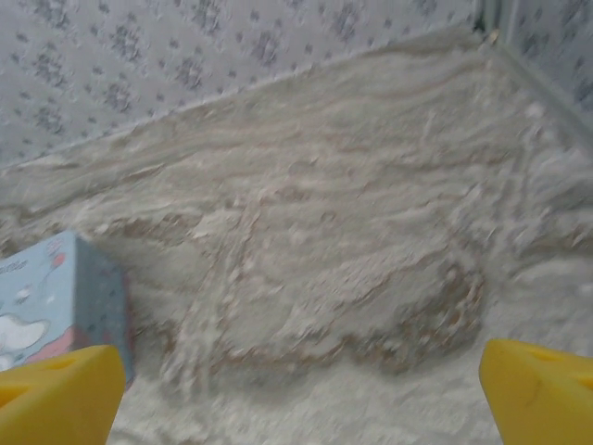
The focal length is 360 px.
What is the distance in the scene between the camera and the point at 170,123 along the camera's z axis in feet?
1.700

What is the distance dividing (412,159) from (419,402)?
223mm

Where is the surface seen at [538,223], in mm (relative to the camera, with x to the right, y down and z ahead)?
(193, 1, 287)

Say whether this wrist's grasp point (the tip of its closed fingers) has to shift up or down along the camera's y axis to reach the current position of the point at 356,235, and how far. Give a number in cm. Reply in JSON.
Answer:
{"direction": "up", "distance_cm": 2.5}

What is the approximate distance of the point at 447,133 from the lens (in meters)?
0.371

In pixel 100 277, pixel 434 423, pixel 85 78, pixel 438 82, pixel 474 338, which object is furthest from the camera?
pixel 85 78

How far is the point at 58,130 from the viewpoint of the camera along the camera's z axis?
1.839 ft

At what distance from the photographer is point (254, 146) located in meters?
0.439

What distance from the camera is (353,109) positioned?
43.3 centimetres

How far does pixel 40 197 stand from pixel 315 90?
40.2cm

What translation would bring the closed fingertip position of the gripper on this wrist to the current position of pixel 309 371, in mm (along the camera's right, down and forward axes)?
(8, 73, 170)

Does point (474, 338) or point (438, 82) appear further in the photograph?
point (438, 82)

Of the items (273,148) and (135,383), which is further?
(273,148)

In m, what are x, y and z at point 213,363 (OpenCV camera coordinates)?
(-0.067, 0.112, 0.286)

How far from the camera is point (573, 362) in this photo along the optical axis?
0.076 metres

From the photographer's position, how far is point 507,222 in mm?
294

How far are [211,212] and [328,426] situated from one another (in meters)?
0.238

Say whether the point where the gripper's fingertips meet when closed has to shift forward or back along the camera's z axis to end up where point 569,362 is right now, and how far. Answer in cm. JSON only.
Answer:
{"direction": "back", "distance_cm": 1.8}

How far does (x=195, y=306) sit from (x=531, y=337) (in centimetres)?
26.1

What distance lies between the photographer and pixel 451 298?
0.269 metres

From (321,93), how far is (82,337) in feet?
1.242

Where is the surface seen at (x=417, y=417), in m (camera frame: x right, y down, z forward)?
(0.076, 0.124, 0.229)

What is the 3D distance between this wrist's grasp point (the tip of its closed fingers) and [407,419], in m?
0.178

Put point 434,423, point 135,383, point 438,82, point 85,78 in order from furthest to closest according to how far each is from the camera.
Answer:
1. point 85,78
2. point 438,82
3. point 135,383
4. point 434,423

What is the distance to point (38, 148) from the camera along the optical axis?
581 mm

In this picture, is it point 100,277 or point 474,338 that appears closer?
point 474,338

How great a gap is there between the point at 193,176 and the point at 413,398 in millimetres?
330
